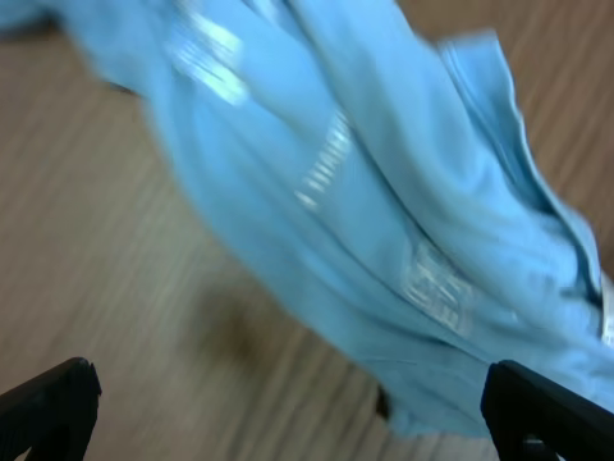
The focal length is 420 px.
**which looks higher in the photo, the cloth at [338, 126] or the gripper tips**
The cloth at [338, 126].

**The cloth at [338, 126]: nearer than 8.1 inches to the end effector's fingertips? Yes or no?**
Yes.

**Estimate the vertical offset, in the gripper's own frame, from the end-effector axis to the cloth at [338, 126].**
Up by 1.5 inches.

